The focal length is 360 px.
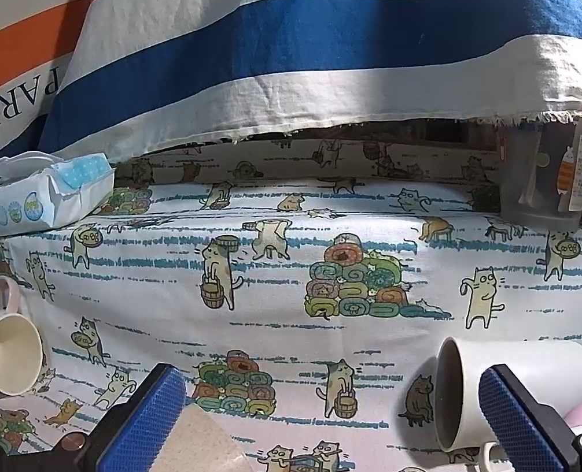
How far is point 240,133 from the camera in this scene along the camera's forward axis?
270mm

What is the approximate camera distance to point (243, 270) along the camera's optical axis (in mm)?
254

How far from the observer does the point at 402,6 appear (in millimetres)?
237

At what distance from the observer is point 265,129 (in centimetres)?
26.6

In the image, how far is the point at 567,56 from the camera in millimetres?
141

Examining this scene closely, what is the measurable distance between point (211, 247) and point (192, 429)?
0.440 ft

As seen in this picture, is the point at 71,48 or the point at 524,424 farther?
the point at 71,48

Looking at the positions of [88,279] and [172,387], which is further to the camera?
[88,279]

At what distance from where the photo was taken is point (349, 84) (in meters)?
0.260

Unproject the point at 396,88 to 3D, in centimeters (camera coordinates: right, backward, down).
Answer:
(8.1, -26.0, -12.1)

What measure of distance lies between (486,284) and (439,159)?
18.5 cm

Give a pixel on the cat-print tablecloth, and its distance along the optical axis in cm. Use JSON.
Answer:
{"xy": [333, 278], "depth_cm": 24.9}

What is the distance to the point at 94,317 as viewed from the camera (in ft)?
0.934

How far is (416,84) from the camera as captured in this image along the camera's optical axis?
255 millimetres

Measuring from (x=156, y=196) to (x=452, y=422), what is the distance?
350 mm

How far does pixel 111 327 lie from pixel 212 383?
105 millimetres

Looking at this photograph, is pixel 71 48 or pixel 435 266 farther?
pixel 71 48

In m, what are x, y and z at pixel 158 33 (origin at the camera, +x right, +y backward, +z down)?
(-0.130, -0.279, -0.192)
